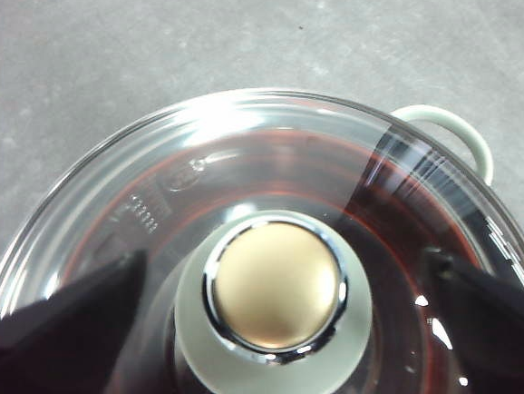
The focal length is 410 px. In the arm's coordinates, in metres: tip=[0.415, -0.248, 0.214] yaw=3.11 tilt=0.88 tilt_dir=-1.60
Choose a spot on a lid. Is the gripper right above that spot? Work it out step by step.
Lid: at (266, 212)
Where the gripper would land: (285, 263)
Offset right in the picture ≈ -0.008 m
Offset up in the picture ≈ 0.019 m
Picture right, in the arm's axes = (cos(yaw), sin(yaw)) = (cos(3.11), sin(3.11)) = (-1.000, 0.032)
Picture up, in the arm's axes = (-sin(yaw), cos(yaw)) = (-0.032, -1.000)
Move = offset right × picture right + offset up × picture up = -0.008 × (-1.000, 0.032) + 0.019 × (-0.032, -1.000) = (0.007, -0.019) m
Goal = tip + move = (0.415, -0.248) + (0.007, -0.019) = (0.422, -0.267) m
Length of the move = √(0.007² + (-0.019)²) = 0.02025 m
Lined up (within 0.02 m)? 0.02025 ≥ 0.02, so no
